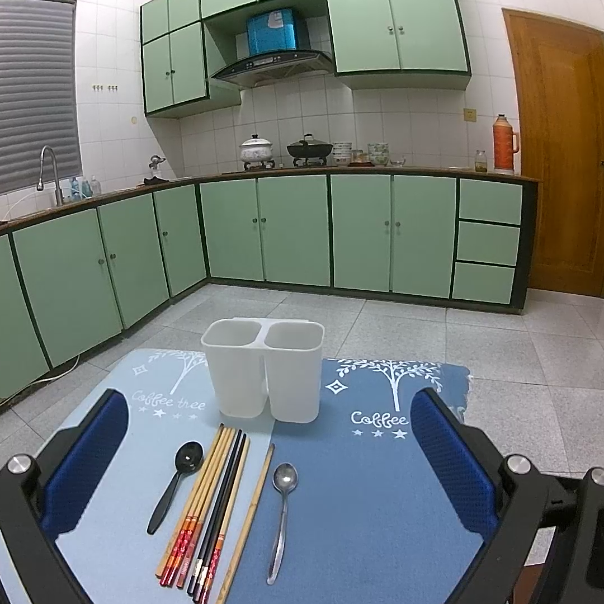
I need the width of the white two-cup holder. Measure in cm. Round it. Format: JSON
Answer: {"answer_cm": 15}
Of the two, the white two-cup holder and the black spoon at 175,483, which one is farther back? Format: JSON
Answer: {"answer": "white two-cup holder"}
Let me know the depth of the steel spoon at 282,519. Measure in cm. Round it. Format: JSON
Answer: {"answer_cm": 30}
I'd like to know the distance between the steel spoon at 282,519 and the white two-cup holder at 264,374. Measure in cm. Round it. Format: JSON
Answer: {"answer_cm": 19}
